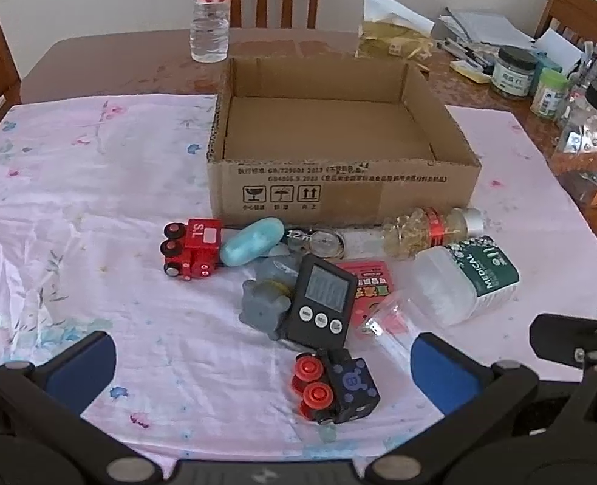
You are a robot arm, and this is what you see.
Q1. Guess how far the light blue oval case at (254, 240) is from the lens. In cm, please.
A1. Roughly 36.1 centimeters.

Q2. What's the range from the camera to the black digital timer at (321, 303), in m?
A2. Roughly 0.335 meters from the viewpoint.

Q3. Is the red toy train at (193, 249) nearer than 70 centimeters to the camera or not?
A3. Yep

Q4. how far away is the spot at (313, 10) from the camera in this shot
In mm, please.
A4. 1300 millimeters, roughly.

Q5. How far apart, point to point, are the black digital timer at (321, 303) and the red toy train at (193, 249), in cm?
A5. It comes to 11.5 centimeters.

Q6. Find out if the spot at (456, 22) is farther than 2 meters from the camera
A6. Nope

